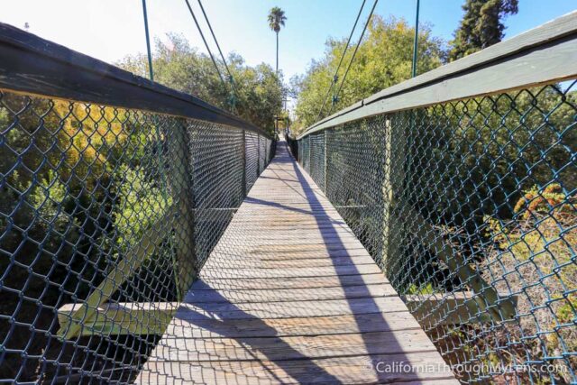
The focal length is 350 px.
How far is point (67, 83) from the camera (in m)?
1.39
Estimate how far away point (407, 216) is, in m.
1.89
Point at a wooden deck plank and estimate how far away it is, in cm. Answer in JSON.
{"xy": [292, 326], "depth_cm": 172.9}
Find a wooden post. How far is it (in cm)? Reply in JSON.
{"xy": [183, 207], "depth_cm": 182.0}
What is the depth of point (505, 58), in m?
1.42
